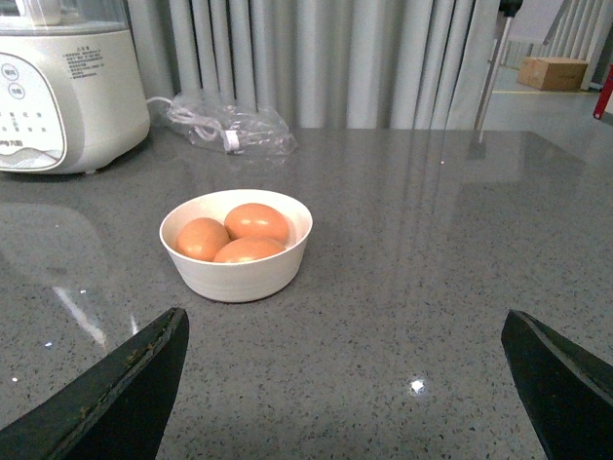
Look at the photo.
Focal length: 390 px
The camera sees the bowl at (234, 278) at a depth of 27 cm.
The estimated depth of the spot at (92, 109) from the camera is 47 cm.
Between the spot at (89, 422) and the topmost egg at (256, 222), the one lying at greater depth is the topmost egg at (256, 222).
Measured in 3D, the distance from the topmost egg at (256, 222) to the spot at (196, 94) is 45 cm.
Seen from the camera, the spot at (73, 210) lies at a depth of 43 cm.
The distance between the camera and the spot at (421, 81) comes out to 69 cm.
